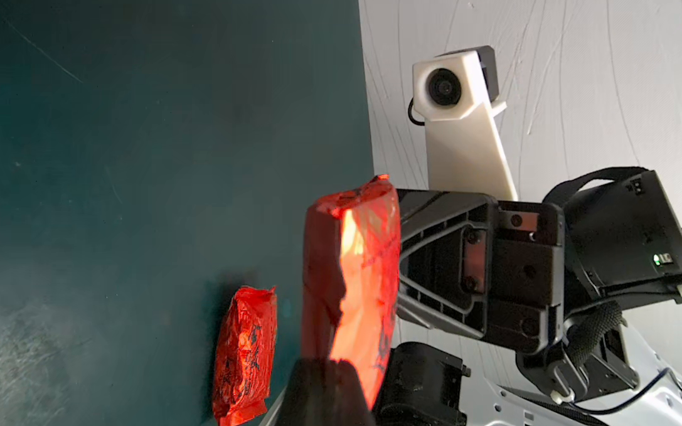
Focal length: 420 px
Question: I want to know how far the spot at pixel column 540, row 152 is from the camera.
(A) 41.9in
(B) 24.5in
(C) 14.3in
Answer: B

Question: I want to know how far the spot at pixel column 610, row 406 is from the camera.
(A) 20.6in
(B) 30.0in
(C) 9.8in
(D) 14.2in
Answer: D

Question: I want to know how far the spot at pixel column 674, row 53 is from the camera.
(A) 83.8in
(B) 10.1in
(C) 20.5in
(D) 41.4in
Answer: C

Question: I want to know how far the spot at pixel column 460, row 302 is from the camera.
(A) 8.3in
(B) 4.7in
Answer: A

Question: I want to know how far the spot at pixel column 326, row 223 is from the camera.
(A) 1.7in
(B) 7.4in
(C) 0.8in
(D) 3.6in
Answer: D

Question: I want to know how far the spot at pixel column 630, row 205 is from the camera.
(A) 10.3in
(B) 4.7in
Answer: A

